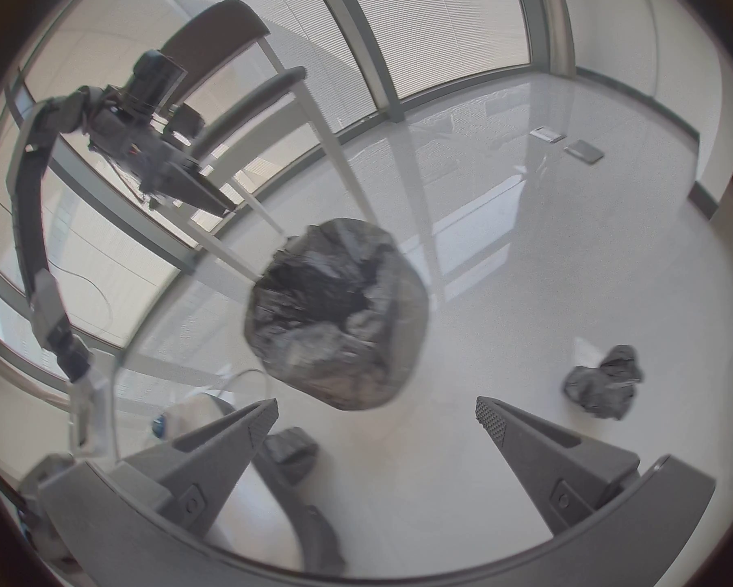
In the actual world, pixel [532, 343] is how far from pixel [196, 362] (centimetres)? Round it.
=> It's about 90 centimetres.
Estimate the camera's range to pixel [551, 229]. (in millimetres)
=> The camera is 423 millimetres from pixel [551, 229].
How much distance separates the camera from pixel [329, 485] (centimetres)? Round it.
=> Around 31 centimetres.
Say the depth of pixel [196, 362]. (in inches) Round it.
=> Around 21 inches.
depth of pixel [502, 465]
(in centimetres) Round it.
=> Around 26 centimetres.
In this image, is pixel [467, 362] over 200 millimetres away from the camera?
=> yes
